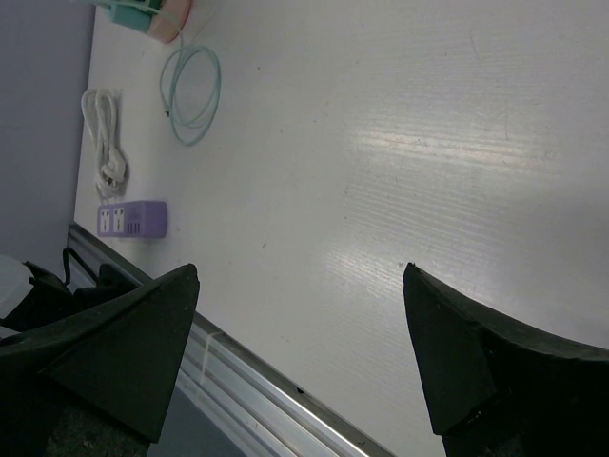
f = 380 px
How far away from the viewer does the point at (370, 261) sit (mm)? Roughly is fine.
Answer:
288 mm.
Estimate the distance from the camera to the point at (501, 289). [mm] Roughly is fine.
Answer:
227 mm.
Checking: how far is the point at (62, 408) from the point at (370, 261) (mm)? Roughly is fine.
Answer:
238 mm.
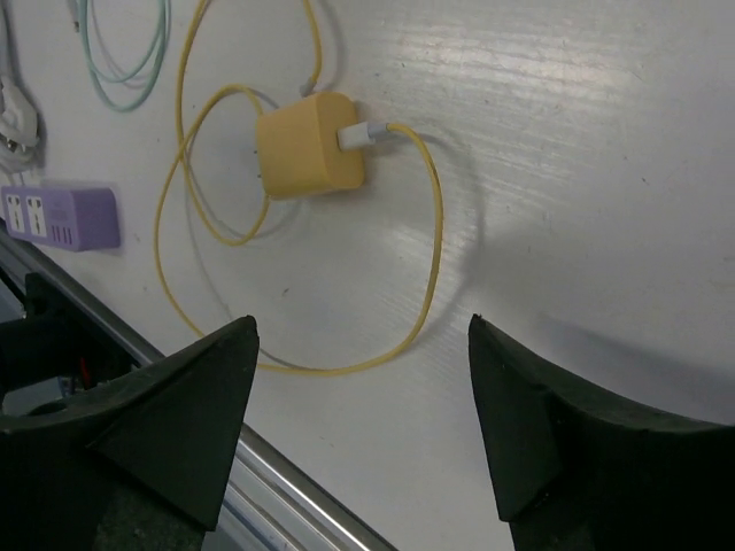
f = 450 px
How far away from the viewer does the point at (74, 466) sit (mm)? Roughly is fine.
Answer:
61 mm.
Estimate the distance from the camera to the point at (242, 264). [mm] Roughly is fine.
Answer:
279 mm.
Checking: how far is the point at (149, 386) from the point at (467, 490) (mm)? Roughly is fine.
Answer:
172 mm.
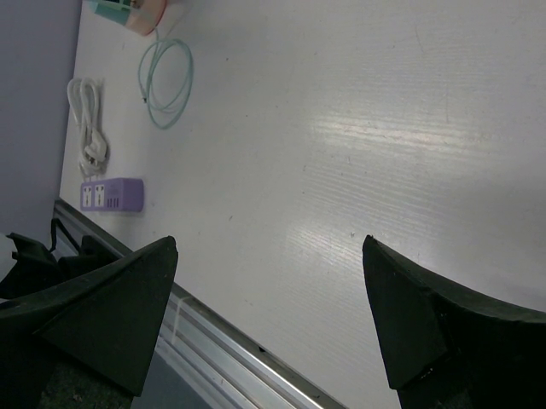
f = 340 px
How far away from the viewer does the point at (280, 233) sit (mm)? Roughly is fine.
Answer:
320 mm.
Estimate the distance from the camera to the point at (66, 132). [mm] Roughly is fine.
Answer:
712 mm.
Checking: how far is the point at (66, 132) from the point at (262, 325) (mm)? Roughly is fine.
Answer:
642 mm.
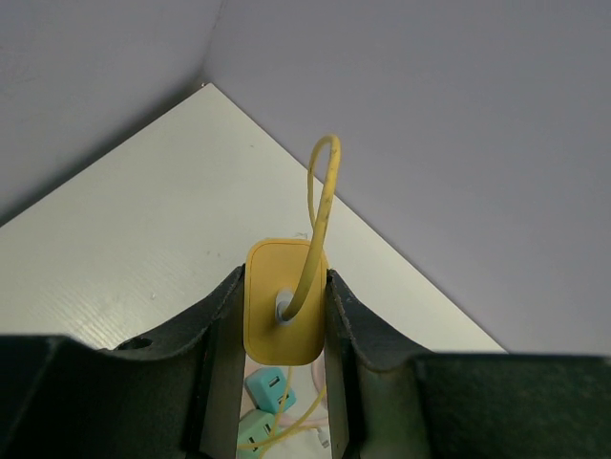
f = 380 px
How far away from the viewer does the point at (98, 42) sit (mm)? Roughly is fine.
Answer:
320 mm.
Estimate the distance from the camera to the point at (52, 184). [mm] Roughly is fine.
Answer:
413 mm.
Checking: how far is the point at (591, 33) from the point at (462, 286) (mm)? Roughly is fine.
Answer:
364 mm.
